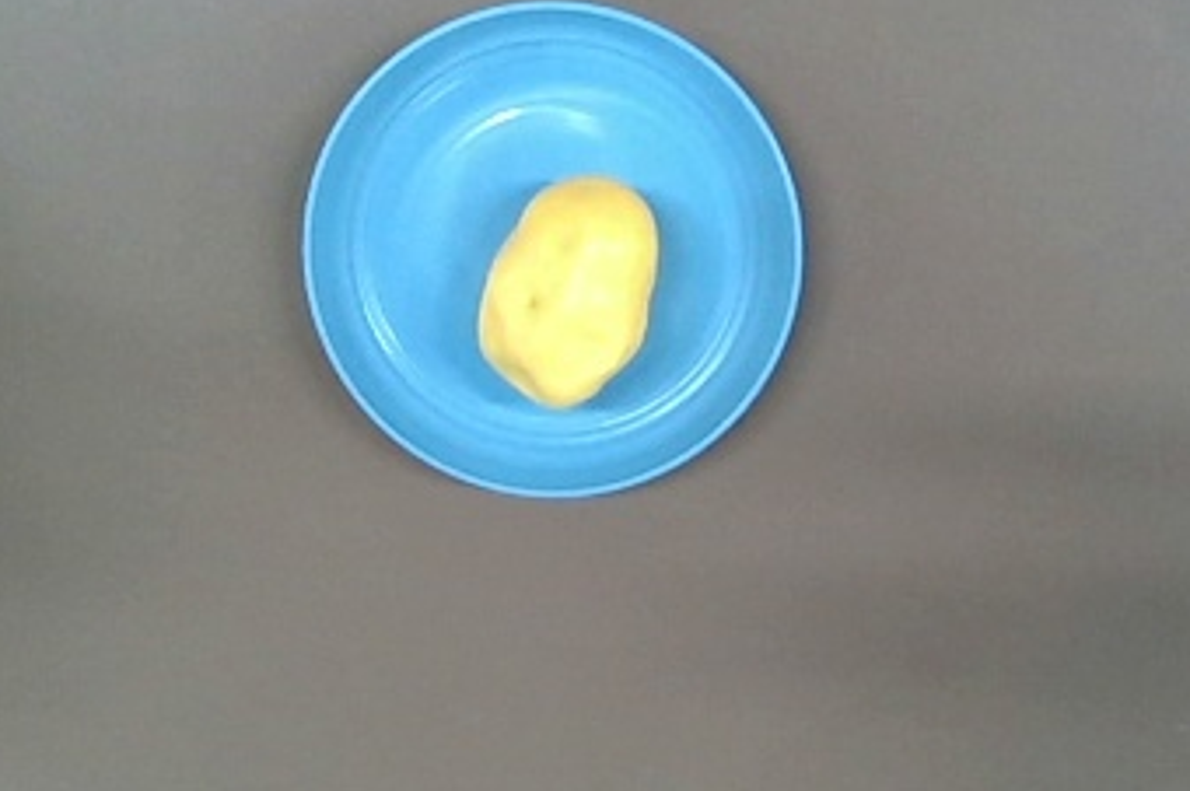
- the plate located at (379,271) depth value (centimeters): 55
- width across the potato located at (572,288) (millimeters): 65
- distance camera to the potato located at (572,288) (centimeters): 51
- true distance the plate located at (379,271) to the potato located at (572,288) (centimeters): 9
